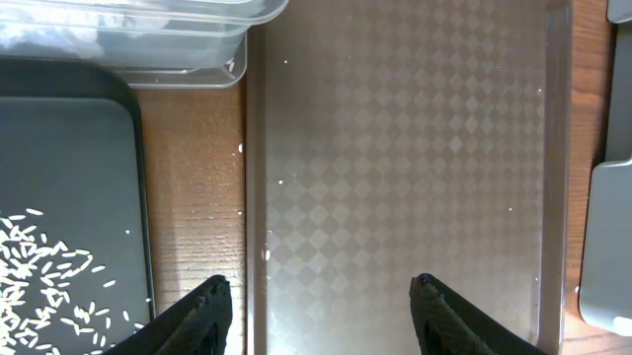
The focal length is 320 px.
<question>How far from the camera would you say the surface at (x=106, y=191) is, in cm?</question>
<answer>Roughly 18.4cm from the viewpoint.</answer>
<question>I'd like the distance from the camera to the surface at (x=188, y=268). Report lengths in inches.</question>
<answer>The depth is 8.0in.</answer>
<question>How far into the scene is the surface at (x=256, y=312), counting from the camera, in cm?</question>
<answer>It's about 21.8cm away.</answer>
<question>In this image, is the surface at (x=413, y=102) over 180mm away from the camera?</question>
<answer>Yes.</answer>
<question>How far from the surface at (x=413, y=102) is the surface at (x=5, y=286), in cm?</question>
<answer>Roughly 28.3cm.</answer>
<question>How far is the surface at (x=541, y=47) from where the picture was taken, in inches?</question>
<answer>12.0in or so.</answer>
